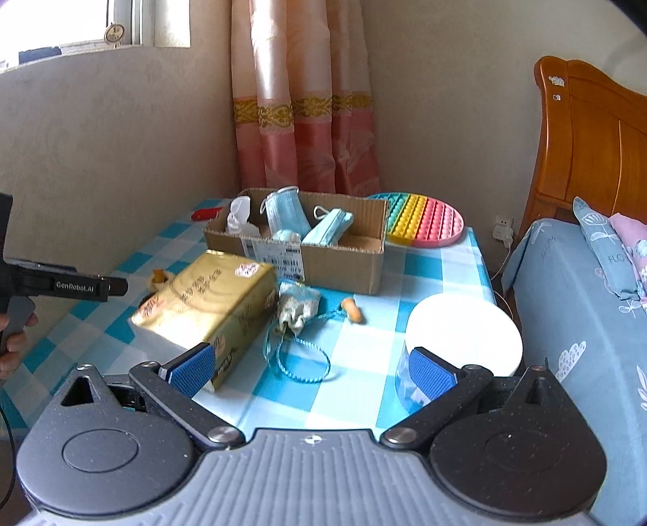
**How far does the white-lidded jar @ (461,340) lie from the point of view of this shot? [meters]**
Somewhere near 0.205 m.

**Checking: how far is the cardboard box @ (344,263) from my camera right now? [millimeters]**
I'd estimate 339 mm.

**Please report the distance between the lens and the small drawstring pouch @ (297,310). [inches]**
About 12.1 in from the camera.

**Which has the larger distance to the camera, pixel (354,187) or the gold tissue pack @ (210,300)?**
The more distant is pixel (354,187).

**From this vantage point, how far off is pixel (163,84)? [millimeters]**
Around 422 mm.

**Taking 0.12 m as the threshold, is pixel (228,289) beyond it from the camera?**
Yes.

